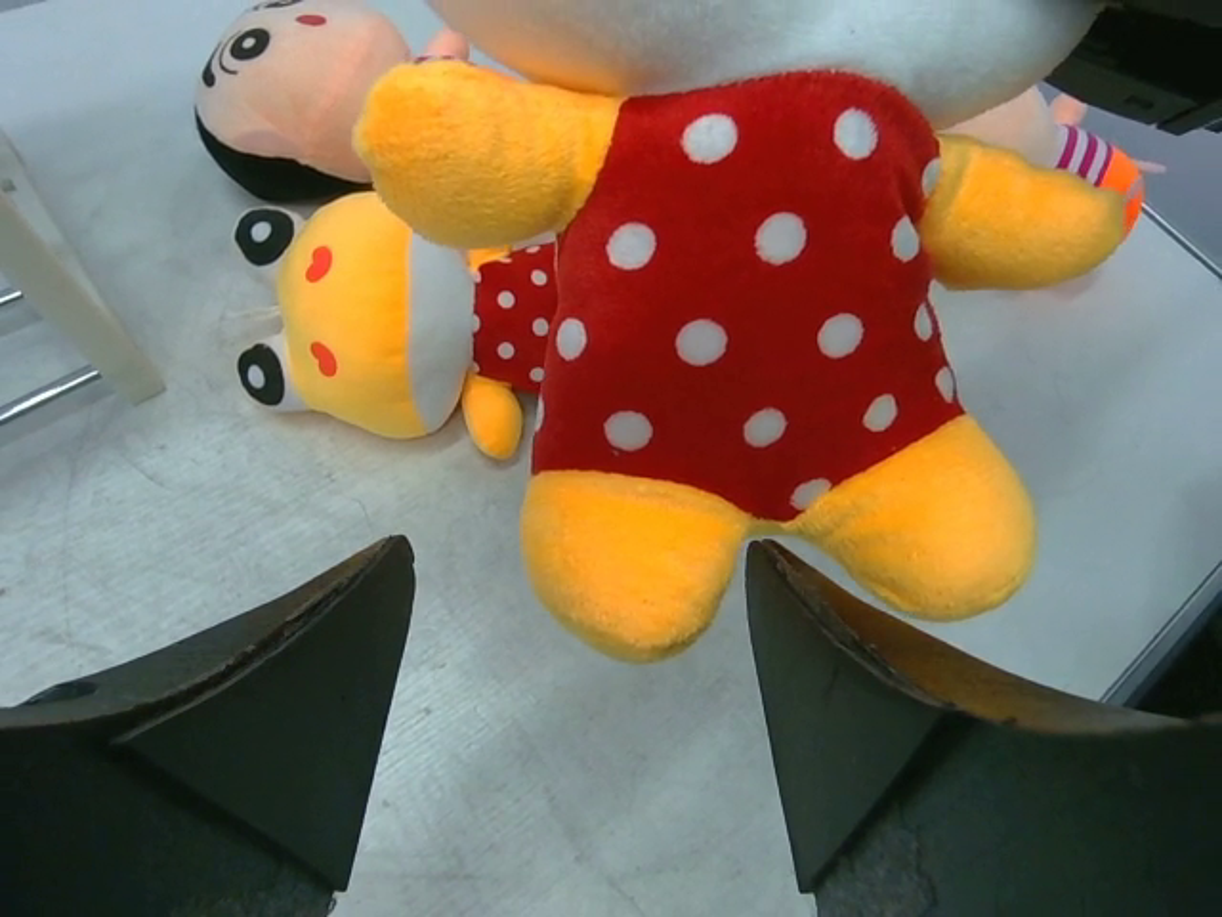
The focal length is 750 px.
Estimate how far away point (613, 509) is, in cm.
13.7
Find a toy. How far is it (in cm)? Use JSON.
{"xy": [749, 186], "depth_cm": 12.1}
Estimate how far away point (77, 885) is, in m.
0.06
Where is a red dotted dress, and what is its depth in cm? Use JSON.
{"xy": [745, 352], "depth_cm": 12.9}
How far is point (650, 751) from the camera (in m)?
0.33
